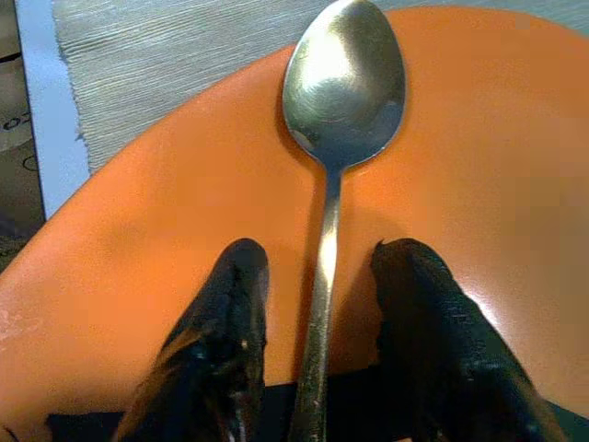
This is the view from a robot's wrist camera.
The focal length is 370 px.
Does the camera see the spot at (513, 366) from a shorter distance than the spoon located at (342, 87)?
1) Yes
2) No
1)
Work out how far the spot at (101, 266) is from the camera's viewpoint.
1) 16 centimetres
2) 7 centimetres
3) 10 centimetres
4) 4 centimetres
3)
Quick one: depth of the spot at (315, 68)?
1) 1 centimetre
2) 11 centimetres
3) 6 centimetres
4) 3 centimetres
2)
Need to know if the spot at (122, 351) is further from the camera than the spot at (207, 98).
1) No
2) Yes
1)
